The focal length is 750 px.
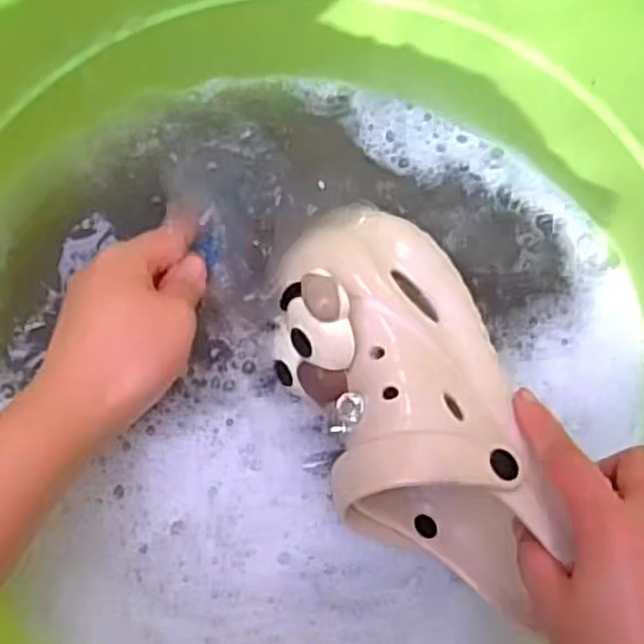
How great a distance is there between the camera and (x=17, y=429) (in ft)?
0.889

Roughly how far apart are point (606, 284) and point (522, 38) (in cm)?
13.6

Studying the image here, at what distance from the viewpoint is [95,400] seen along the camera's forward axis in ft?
0.967

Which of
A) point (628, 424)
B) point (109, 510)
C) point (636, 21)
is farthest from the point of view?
point (628, 424)

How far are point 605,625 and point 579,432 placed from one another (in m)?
0.140

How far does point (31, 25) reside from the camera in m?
0.304

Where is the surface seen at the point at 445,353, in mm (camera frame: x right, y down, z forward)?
(59, 17, 365)

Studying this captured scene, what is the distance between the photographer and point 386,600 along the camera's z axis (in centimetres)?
40.0

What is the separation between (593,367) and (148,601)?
27.3 cm

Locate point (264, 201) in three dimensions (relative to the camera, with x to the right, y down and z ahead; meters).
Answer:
(-0.031, -0.061, 0.405)

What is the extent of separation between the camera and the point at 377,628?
0.400 meters

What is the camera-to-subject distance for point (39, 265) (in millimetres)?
388

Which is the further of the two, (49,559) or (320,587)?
(320,587)

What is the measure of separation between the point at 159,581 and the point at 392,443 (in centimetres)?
15.0

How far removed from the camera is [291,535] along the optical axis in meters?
0.398

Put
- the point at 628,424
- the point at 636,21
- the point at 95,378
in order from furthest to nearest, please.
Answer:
the point at 628,424
the point at 636,21
the point at 95,378

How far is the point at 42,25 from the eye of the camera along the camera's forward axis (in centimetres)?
30.8

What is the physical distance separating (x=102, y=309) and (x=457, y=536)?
22.2 cm

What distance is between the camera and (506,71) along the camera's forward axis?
1.264ft

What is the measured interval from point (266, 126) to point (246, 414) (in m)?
0.154

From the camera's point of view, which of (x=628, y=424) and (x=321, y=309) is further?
(x=628, y=424)

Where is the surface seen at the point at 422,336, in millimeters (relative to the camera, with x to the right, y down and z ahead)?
(48, 9, 366)

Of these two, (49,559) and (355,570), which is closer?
(49,559)
